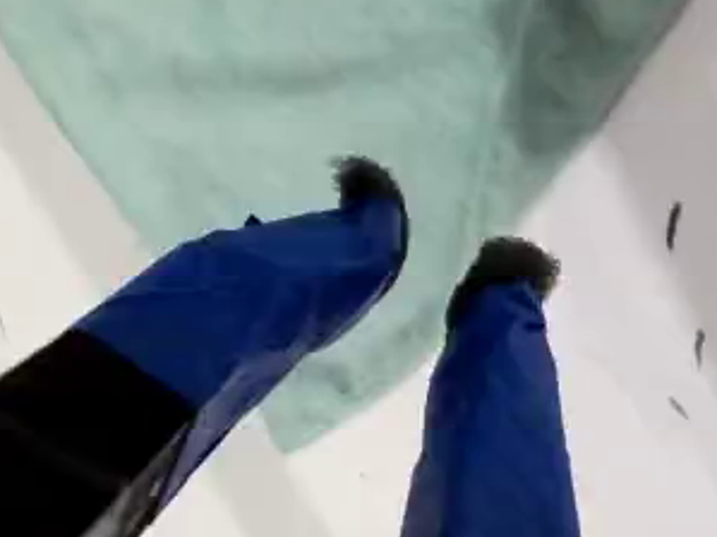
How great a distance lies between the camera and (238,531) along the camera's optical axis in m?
0.369

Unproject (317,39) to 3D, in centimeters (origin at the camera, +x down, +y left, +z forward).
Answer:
(-5.6, 1.0, 29.4)

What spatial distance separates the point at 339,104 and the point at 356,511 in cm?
12.0

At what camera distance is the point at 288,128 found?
31.1 centimetres

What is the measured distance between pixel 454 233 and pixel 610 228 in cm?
4.1

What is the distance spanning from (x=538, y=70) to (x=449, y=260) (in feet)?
0.179

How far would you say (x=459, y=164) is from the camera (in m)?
0.288

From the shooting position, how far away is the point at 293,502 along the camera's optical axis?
35.4cm

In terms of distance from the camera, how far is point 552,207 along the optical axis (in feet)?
0.914

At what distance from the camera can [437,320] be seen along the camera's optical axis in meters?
0.306

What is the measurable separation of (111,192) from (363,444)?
103 millimetres

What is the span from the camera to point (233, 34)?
306 mm

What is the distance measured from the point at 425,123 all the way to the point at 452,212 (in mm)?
23

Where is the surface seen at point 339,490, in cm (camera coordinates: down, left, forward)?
(6.5, 0.6, 34.3)

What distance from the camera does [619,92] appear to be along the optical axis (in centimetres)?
26.0

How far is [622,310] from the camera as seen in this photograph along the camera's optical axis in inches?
10.93

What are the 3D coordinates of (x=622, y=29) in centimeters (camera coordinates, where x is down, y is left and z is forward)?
(-5.1, -5.7, 25.4)

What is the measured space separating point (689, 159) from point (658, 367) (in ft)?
0.172
